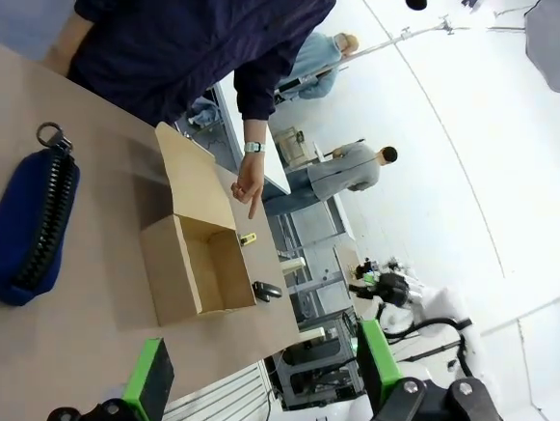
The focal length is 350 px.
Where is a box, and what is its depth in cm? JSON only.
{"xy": [180, 287], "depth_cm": 58.1}
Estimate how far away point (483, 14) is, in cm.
297.1
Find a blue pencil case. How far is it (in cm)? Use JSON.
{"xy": [19, 258], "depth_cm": 32.8}
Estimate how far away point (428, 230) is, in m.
3.656
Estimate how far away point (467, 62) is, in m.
3.551
